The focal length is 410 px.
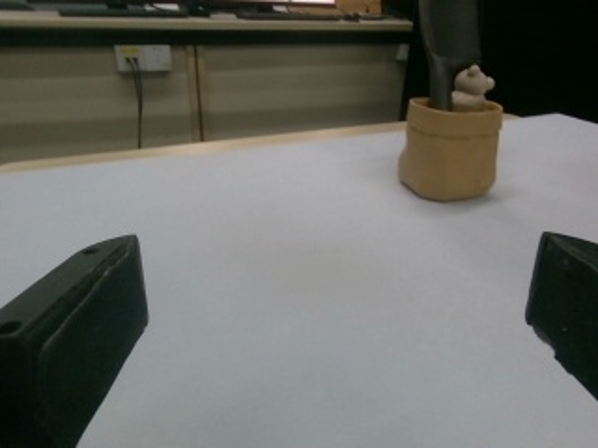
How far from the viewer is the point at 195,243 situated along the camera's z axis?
0.935ft

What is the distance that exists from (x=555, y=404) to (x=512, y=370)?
0.022 metres

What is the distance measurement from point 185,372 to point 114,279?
0.415 ft

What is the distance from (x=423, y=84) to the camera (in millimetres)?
1329

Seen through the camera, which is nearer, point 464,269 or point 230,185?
point 464,269

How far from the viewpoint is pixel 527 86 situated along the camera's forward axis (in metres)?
1.048

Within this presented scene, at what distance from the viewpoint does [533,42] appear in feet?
3.342

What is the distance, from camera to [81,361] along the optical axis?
0.067m

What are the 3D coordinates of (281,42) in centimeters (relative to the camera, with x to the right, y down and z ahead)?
(-6.7, -68.5, 152.3)

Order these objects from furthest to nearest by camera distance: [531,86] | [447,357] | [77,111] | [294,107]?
[294,107]
[77,111]
[531,86]
[447,357]

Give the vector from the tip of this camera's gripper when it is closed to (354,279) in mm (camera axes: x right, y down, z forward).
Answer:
(26, 27, 143)

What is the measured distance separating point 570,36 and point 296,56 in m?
0.942

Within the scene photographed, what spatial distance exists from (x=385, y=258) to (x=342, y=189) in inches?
4.37

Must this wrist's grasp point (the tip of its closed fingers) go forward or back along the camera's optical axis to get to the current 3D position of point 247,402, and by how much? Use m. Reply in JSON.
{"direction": "forward", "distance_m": 0.064}

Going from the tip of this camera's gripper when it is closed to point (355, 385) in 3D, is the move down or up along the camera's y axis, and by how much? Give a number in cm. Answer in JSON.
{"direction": "down", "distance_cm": 6.8}

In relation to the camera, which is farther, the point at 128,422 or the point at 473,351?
the point at 473,351

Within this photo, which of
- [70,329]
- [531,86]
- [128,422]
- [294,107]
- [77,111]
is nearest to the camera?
[70,329]

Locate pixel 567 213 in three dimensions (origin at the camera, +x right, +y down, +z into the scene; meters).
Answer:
(0.230, -0.009, 0.348)

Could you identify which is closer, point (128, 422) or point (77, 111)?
point (128, 422)

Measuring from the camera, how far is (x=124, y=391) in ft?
0.589

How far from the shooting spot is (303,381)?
0.617 ft

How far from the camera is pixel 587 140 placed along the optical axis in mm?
536

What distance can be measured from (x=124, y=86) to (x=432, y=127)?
4.148ft

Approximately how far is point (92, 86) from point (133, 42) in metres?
0.194

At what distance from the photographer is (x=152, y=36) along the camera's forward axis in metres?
1.274

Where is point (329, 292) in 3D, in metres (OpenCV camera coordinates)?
(0.018, 0.041, 0.245)

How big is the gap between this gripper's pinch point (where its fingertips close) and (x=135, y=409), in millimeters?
122
